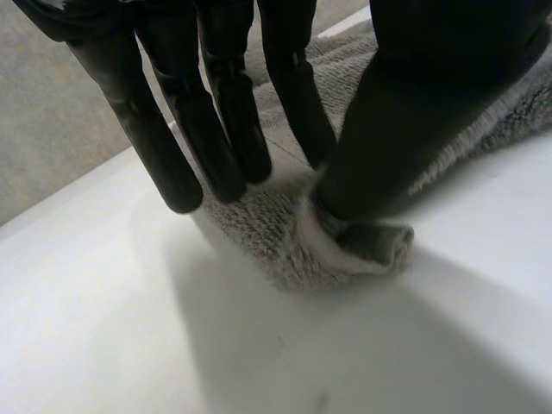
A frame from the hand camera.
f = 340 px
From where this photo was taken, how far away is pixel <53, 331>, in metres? It's roughly 0.315 m from the lens.
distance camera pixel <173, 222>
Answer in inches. Roughly 15.2 in from the viewpoint.
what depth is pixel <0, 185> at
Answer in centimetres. I'd estimate 54.2 cm.
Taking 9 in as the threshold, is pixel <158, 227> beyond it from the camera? yes
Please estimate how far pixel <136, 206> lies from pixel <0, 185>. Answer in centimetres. That's roughly 28.4 cm.
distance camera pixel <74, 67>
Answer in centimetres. It's roughly 52.8 cm from the lens.
